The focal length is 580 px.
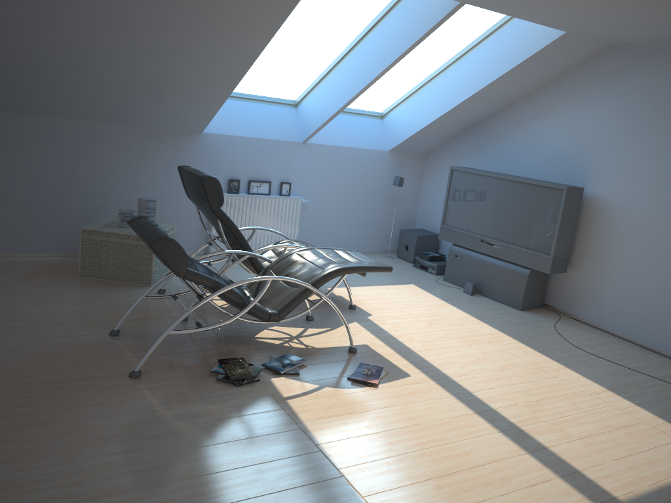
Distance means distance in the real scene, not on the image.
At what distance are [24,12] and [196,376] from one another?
306cm

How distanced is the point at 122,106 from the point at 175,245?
9.52 feet

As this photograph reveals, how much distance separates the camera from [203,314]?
5.20 m

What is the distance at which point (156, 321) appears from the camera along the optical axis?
4880mm

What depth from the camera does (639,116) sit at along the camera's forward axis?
5.79 m

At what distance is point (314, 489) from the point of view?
2.92m

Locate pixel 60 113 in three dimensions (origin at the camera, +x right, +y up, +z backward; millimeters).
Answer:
(-2847, 1429, -6018)

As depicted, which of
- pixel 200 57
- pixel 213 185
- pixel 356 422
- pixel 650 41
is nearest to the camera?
pixel 356 422

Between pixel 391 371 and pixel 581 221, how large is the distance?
10.6 ft

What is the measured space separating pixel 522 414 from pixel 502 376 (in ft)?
2.05

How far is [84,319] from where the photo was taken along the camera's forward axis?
4.74 meters

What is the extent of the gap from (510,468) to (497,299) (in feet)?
11.9

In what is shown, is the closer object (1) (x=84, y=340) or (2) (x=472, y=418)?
(2) (x=472, y=418)

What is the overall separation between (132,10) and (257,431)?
3.37 metres

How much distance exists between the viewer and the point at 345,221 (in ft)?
27.0

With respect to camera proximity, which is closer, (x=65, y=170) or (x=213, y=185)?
(x=213, y=185)

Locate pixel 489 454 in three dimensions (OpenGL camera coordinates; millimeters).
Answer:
(915, -1207, -3446)

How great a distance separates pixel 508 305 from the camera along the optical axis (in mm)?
6640

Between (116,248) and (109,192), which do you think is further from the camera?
(109,192)

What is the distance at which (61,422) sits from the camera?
324cm

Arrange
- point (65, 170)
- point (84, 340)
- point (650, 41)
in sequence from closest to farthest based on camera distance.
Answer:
1. point (84, 340)
2. point (650, 41)
3. point (65, 170)

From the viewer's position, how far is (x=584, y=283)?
635cm

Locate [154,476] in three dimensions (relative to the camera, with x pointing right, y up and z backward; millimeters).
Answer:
(-895, -1112, -2872)
